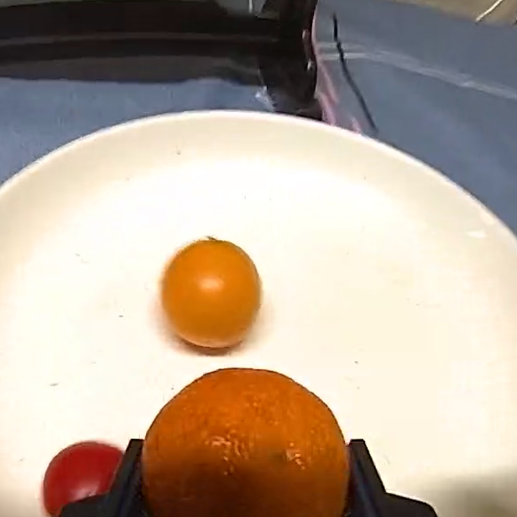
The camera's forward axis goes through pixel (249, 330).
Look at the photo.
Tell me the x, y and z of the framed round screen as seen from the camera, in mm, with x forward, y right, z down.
285, -126, -176
